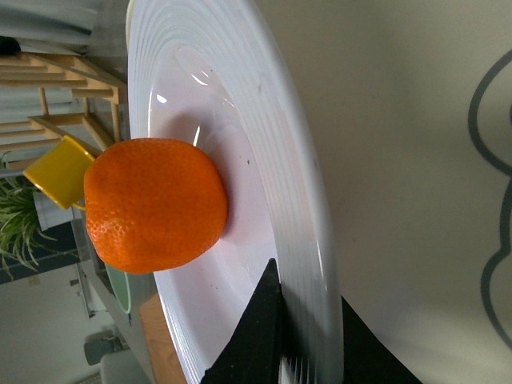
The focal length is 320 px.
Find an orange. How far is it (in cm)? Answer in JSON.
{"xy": [157, 200], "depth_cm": 13.9}
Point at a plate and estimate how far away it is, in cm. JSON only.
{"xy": [210, 86], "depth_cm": 14.3}
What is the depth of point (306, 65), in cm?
11.6
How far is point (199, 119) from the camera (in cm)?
16.7
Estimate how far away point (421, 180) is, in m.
0.091
